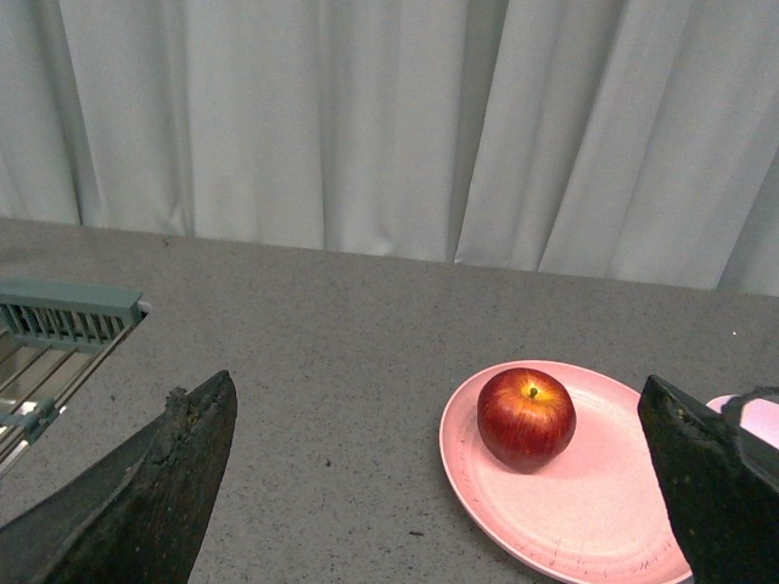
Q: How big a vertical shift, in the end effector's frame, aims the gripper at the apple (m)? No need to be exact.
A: down by 0.20 metres
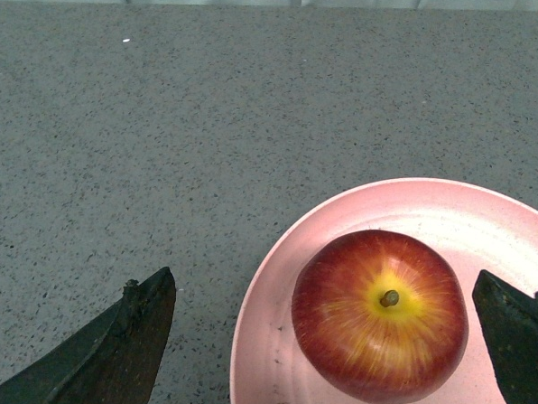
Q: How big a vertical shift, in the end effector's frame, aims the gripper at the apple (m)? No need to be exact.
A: down by 0.04 metres
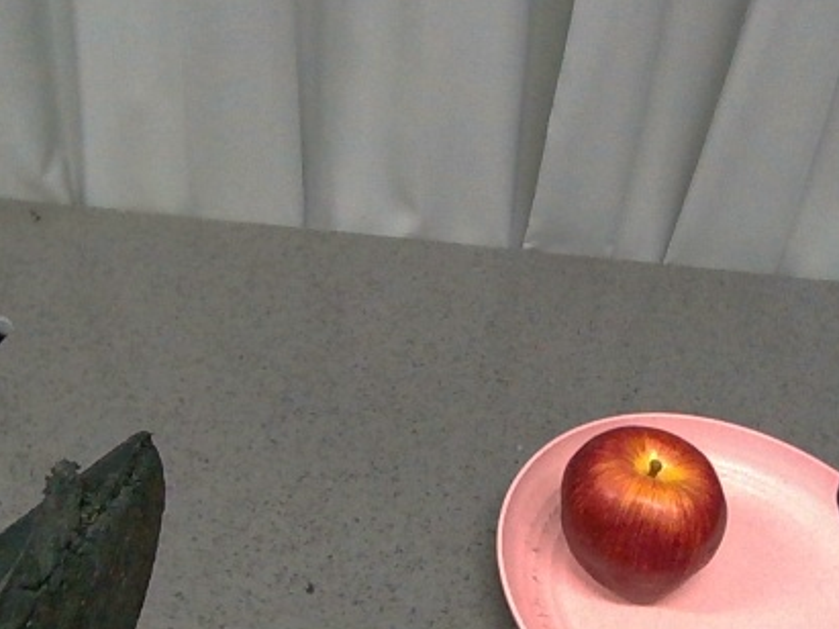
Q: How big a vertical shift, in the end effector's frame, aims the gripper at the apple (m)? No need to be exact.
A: down by 0.20 metres
